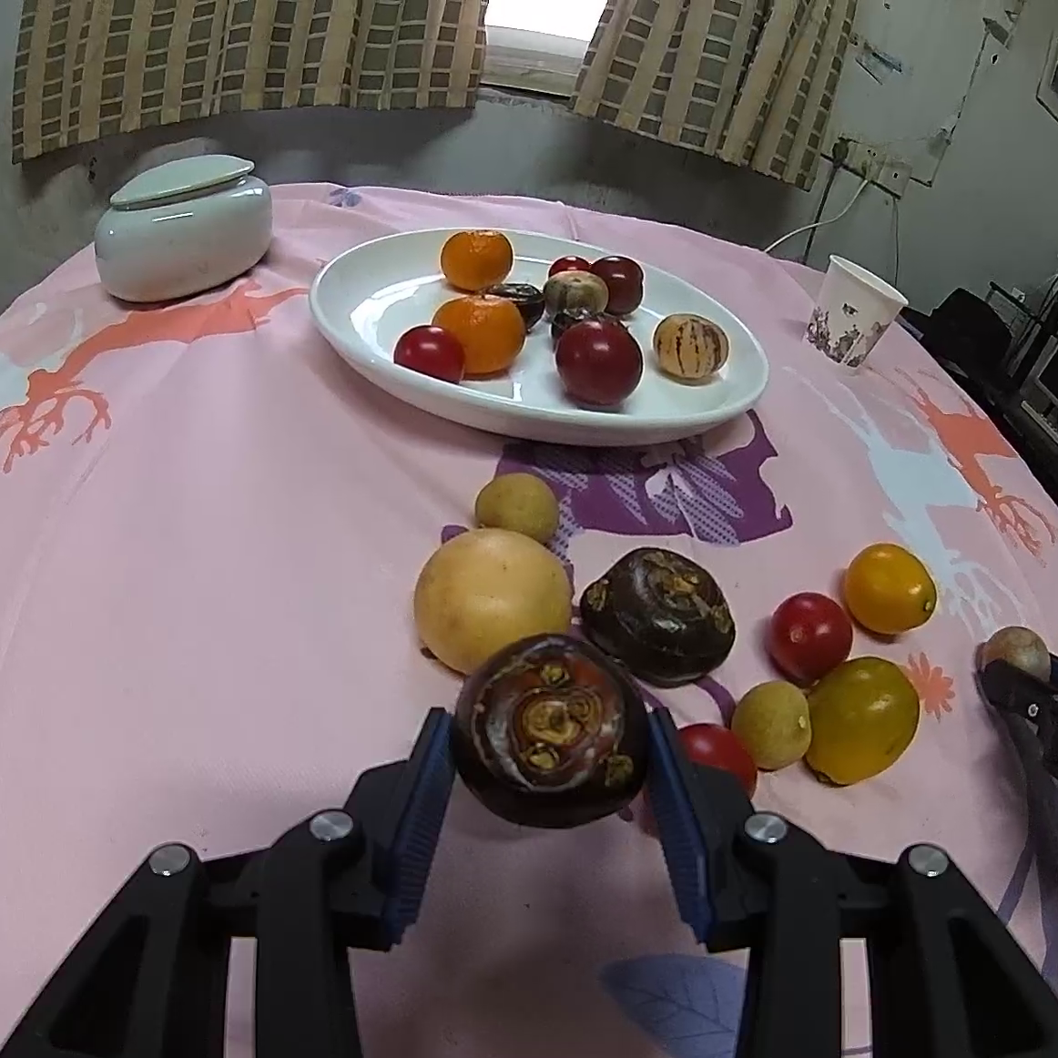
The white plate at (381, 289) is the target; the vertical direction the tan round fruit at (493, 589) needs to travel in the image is up.
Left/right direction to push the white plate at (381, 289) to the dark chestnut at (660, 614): right.
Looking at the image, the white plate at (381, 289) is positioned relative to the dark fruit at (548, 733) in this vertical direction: up.
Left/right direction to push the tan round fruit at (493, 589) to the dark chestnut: right.
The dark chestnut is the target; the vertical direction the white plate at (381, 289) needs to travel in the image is down.
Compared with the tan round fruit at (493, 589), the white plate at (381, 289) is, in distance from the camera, farther.
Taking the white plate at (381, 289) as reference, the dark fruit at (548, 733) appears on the right side in the photo.
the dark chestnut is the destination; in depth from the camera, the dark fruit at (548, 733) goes farther
